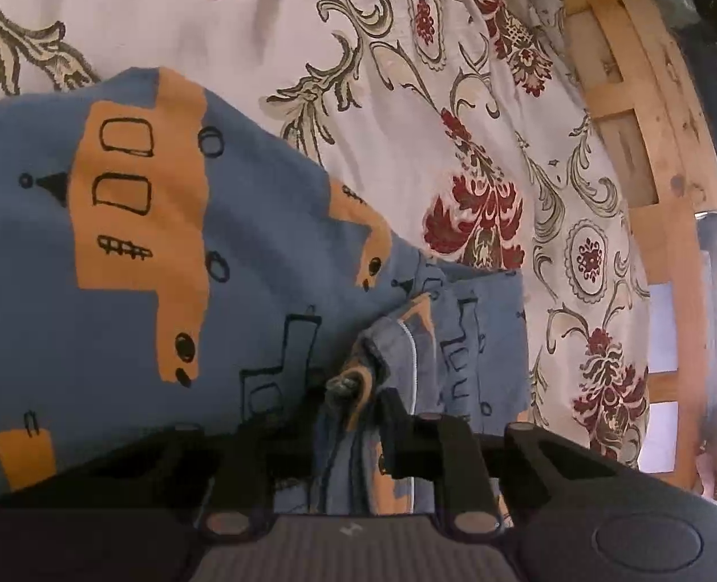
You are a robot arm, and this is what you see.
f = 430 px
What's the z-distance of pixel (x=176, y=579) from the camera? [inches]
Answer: 1.8 in
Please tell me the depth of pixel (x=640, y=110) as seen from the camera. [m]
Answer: 0.488 m
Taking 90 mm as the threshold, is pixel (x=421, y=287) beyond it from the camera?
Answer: Yes
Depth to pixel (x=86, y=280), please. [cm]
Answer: 8.8 cm
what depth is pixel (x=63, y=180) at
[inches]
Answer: 3.3 in
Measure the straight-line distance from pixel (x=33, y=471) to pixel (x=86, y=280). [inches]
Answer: 2.0 in
